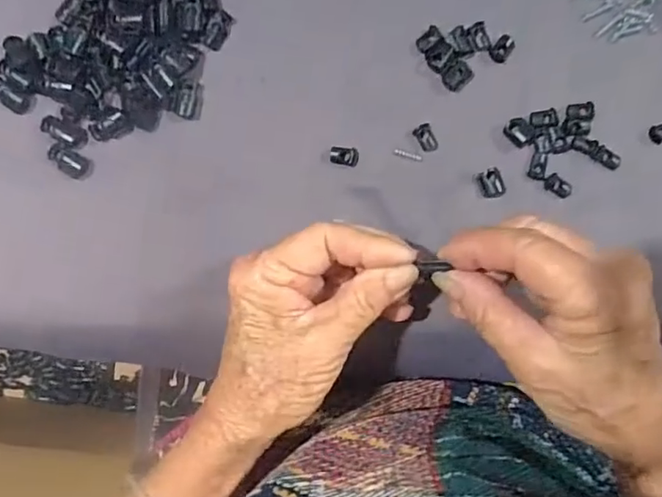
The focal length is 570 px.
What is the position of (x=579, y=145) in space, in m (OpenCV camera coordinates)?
(0.137, -0.056, 0.316)

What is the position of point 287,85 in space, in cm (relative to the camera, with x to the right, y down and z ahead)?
(-5.4, -20.2, 72.4)

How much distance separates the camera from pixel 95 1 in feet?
1.030

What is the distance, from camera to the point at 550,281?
8.72 inches

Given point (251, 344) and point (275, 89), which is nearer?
point (251, 344)

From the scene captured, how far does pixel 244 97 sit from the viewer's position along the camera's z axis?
71.8cm

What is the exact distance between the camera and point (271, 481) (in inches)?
10.38

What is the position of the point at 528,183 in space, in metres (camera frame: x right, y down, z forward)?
(0.111, -0.036, 0.321)

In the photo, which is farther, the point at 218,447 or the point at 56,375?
the point at 56,375

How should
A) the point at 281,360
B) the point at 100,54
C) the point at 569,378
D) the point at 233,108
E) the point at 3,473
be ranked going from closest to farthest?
1. the point at 569,378
2. the point at 281,360
3. the point at 100,54
4. the point at 3,473
5. the point at 233,108

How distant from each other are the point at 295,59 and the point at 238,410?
0.554 m

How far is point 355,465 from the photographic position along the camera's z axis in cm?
29.2

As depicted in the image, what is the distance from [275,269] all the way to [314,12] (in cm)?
53.6

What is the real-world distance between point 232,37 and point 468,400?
53.6 cm

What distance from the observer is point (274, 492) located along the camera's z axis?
0.259 m

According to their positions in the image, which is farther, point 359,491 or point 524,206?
point 524,206

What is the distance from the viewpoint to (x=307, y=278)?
0.263 metres

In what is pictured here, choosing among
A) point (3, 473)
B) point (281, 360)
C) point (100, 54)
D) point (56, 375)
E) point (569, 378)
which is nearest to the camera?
point (569, 378)

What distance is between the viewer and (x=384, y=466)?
0.294m

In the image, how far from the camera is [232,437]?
0.832ft

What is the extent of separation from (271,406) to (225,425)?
0.075ft

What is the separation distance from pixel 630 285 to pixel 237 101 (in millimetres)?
591

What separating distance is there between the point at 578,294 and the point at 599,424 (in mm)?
55
